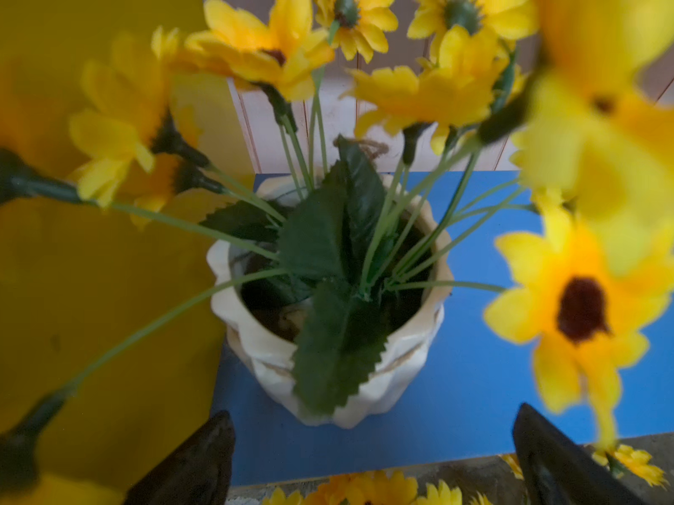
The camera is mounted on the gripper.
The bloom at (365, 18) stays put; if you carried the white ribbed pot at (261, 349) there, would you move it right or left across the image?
Right
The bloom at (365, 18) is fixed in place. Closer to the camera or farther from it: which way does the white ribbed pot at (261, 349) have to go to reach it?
Farther
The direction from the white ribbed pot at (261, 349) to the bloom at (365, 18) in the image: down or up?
Up
